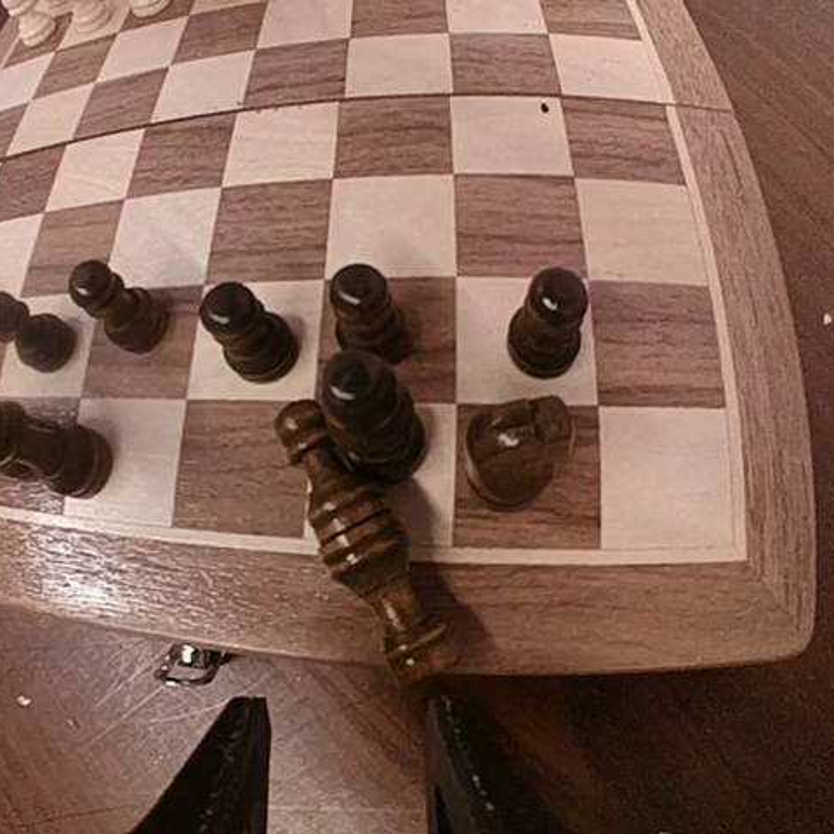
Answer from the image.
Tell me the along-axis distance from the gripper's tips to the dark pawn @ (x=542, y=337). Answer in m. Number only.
0.041
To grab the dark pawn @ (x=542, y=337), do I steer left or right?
right
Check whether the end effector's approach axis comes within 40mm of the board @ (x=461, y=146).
no
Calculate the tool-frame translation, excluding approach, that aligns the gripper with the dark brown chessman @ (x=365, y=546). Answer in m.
right 0.003, up 0.024
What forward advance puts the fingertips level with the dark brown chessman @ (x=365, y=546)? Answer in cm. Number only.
2.2
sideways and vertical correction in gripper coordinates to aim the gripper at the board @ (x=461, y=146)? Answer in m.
right 0.030, up 0.094
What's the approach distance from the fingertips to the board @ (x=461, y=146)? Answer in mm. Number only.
92
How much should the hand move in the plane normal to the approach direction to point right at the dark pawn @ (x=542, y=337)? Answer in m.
right 0.037, up 0.057
